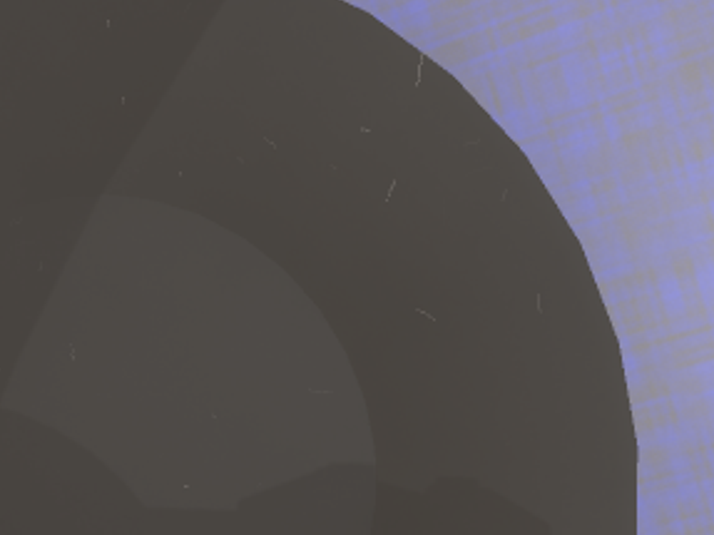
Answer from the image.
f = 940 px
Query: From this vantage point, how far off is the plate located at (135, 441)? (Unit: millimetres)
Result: 160
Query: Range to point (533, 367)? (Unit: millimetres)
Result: 146
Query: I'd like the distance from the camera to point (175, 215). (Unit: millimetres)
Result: 160
